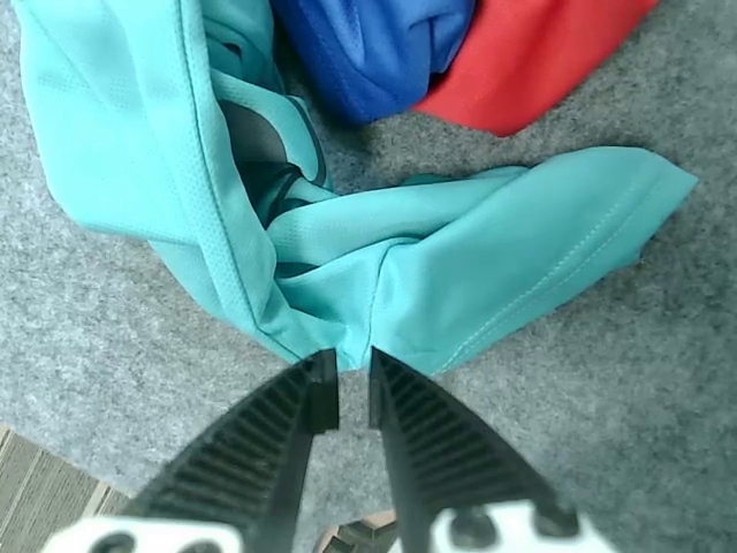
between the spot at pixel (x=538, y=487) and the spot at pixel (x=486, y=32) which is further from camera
spot at pixel (x=486, y=32)

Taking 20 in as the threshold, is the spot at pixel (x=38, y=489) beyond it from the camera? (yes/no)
yes

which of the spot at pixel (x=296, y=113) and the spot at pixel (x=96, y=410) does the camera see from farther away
spot at pixel (x=96, y=410)

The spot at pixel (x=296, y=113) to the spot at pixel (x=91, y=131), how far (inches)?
2.5

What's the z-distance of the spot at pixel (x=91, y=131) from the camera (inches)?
6.4

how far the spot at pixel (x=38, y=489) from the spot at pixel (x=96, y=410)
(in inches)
42.0

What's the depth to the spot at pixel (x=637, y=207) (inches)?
6.9

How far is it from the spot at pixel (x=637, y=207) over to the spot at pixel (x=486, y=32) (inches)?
3.0

